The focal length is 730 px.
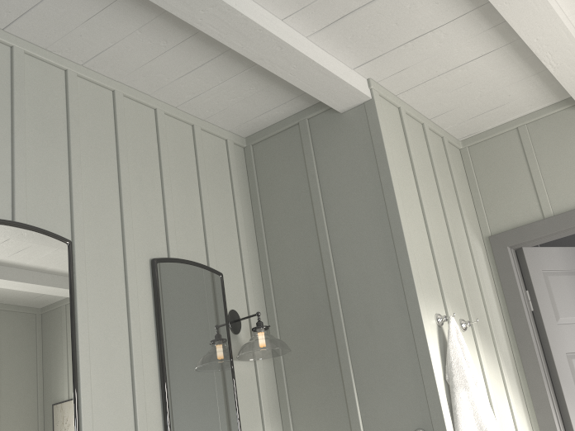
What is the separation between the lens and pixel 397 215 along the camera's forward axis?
312cm

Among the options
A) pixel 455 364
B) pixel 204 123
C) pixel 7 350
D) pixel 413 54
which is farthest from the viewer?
pixel 204 123

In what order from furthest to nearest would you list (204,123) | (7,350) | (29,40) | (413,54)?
(204,123) > (413,54) > (29,40) > (7,350)

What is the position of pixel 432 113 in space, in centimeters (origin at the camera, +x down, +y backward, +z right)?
(-53, -377, 75)

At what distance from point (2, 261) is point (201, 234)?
1.04 m

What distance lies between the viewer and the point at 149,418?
8.62 ft

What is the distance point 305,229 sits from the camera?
340cm

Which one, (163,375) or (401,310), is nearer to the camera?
(163,375)

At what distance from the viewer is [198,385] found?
9.40 feet

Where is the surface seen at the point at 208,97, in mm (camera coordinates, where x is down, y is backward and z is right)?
(-532, -3284, -356)

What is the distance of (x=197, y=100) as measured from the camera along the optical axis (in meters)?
3.29

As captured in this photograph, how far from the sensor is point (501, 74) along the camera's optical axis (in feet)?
11.4

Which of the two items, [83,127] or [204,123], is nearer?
[83,127]

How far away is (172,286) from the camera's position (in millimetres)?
2919

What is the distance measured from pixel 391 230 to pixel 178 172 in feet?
3.16

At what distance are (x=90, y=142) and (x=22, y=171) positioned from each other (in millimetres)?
382

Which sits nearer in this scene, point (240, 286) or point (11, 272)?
point (11, 272)

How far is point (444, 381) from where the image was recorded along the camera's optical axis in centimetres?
296

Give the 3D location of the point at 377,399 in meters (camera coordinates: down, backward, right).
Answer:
(0.75, -3.01, 0.37)

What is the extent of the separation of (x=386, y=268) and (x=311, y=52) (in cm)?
96

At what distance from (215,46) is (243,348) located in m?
1.24

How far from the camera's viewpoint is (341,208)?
3.30 m

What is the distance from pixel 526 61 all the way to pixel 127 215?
197cm
